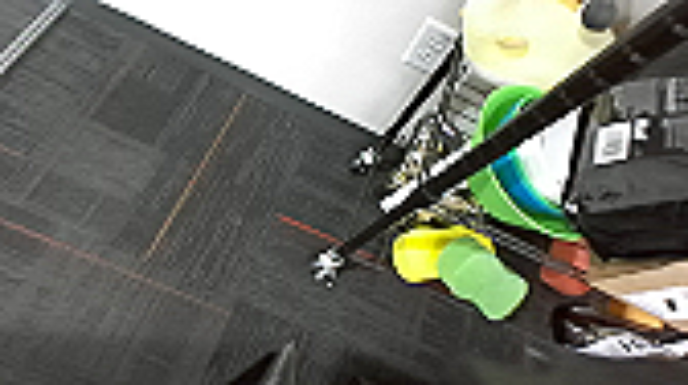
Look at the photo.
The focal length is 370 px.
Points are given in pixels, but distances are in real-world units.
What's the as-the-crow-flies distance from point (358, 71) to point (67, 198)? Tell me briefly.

About 76.7 cm.

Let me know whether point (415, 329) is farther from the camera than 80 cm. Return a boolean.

True

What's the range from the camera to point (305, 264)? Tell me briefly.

Close to 99.4 cm.

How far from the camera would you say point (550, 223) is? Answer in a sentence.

Its depth is about 41.8 cm.

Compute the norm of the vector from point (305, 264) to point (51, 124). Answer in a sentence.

My estimate is 74.1 cm.

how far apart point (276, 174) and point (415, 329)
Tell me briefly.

Roughly 58.9 cm.

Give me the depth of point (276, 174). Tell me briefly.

105.3 cm from the camera.

